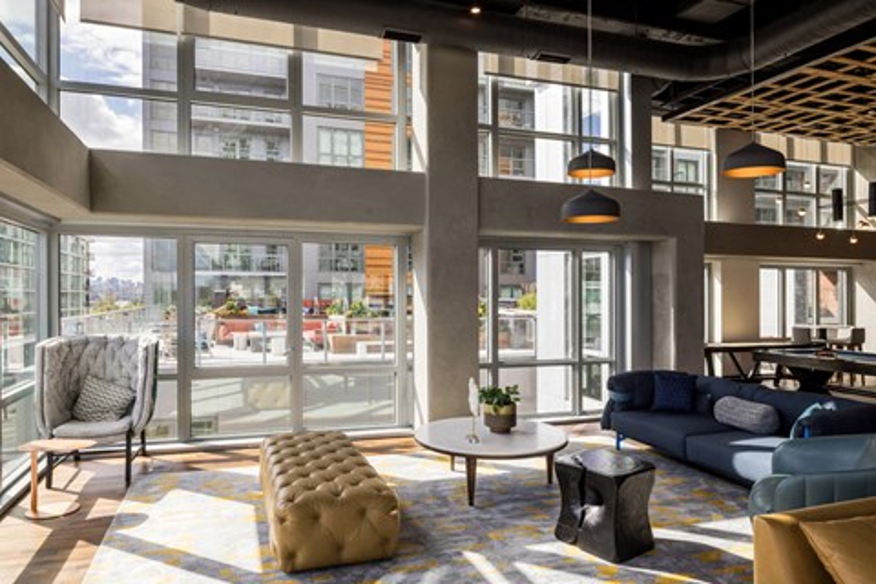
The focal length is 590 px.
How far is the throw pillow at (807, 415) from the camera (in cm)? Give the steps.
Edge pixels: (829, 400), (792, 438)
Physical size ≈ 39.1 cm
Size in the image = sqrt((829 - 792)^2 + (438 - 400)^2) = 53 px
Depth = focal length * physical size / size in the image = 590 * 39.1 / 53 = 435.3 cm
